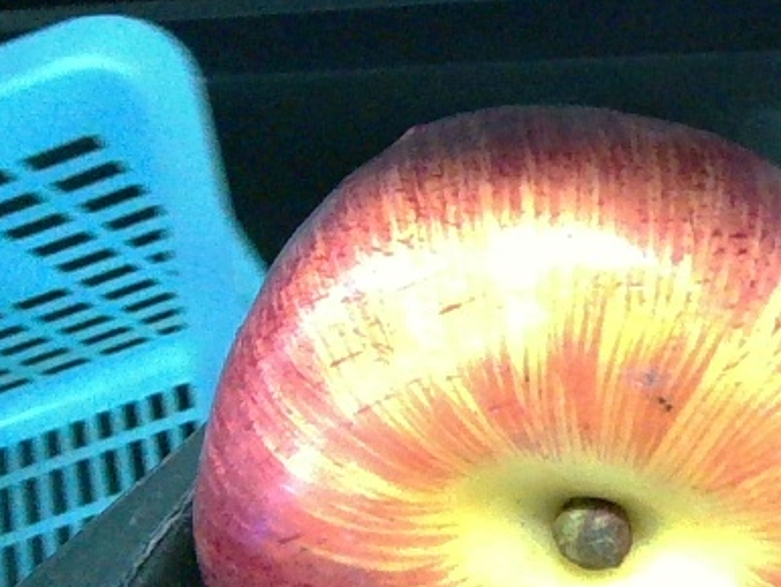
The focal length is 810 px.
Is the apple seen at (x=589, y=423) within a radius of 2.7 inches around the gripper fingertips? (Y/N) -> Y
